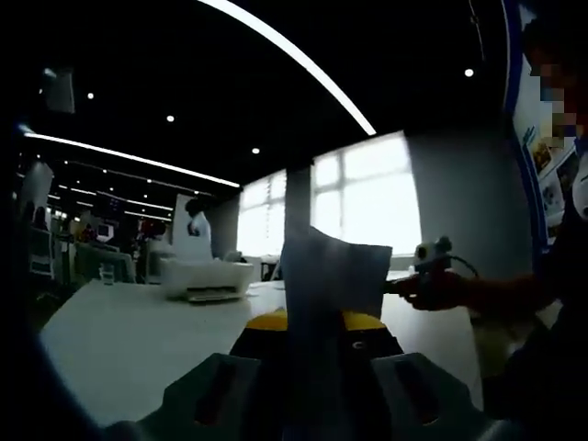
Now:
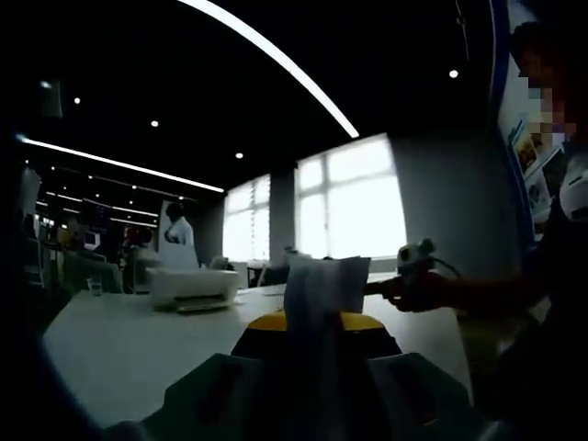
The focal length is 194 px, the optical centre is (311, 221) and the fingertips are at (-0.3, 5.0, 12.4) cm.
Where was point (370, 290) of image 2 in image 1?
[388, 288]
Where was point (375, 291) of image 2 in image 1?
[391, 290]
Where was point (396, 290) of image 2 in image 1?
[412, 289]
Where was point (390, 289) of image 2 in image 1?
[404, 288]
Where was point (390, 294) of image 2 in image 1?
[405, 292]
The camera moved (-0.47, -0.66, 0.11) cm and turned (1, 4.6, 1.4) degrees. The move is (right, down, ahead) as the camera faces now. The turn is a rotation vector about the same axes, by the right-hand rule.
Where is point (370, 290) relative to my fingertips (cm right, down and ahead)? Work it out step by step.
Match in image 1: (388, 288)
Lens distortion: small
With the camera's turn undone = (388, 288) rotated by (-1, -4.6, -1.4) degrees = (372, 288)
Shift in x = 372 − 370 = 2 px, too small to triangulate
Depth by eye ≈ 32.6 cm
Right of the camera ≈ 10.7 cm
Down from the camera ≈ 12.7 cm
From the fingertips = (right, down, depth) − fingertips = (10.7, 12.7, 32.6) − (-0.3, 5.0, 12.4) = (11.0, 7.7, 20.2) cm
Would the fingertips close on that exact spot? no
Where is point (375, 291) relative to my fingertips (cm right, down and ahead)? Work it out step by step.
Match in image 1: (391, 290)
Lens distortion: too large to triangulate
Depth by eye ≈ 32.7 cm
Right of the camera ≈ 11.7 cm
Down from the camera ≈ 13.0 cm
From the fingertips = (right, down, depth) − fingertips = (11.7, 13.0, 32.7) − (-0.3, 5.0, 12.4) = (12.0, 8.0, 20.3) cm
Would the fingertips close on that exact spot? no
